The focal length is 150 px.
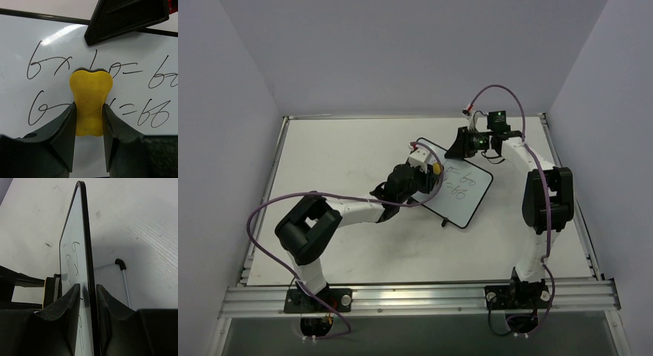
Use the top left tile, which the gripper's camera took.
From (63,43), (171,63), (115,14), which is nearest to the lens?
(115,14)

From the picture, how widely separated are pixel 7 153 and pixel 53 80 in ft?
0.456

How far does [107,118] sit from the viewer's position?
0.113 meters

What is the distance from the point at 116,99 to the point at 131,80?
0.096 ft

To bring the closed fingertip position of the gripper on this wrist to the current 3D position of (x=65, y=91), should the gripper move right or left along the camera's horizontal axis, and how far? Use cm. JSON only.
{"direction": "left", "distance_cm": 2.8}

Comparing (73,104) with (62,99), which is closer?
(73,104)

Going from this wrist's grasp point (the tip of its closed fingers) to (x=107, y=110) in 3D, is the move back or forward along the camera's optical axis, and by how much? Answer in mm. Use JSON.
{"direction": "back", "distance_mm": 19}

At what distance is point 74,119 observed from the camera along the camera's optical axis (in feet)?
0.330

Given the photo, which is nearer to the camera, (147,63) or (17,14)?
(17,14)

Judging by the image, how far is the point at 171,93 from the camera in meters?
0.191

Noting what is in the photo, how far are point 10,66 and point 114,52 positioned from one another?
0.115 meters

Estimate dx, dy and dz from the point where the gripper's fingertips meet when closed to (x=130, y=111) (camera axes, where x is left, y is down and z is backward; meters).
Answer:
(-0.053, 0.011, -0.039)

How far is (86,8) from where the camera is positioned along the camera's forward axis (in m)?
0.373

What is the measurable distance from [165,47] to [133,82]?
58 millimetres

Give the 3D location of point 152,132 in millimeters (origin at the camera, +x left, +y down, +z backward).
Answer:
(-89, 61, -200)

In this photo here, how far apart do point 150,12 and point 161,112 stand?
12.8 centimetres

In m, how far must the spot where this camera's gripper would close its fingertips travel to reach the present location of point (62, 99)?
0.041

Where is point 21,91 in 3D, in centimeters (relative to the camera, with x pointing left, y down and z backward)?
(7.6, 0.3, -16.6)

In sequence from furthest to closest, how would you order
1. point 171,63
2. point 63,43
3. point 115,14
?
point 171,63, point 63,43, point 115,14

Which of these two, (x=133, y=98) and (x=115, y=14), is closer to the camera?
(x=115, y=14)

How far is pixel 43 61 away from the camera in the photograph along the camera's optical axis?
162 millimetres

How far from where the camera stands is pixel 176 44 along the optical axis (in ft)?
0.583

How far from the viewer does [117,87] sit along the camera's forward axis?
0.590ft

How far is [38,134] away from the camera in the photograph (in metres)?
0.076

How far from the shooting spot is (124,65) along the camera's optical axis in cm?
17.5

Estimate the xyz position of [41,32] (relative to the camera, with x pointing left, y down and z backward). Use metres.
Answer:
(0.050, -0.059, -0.156)
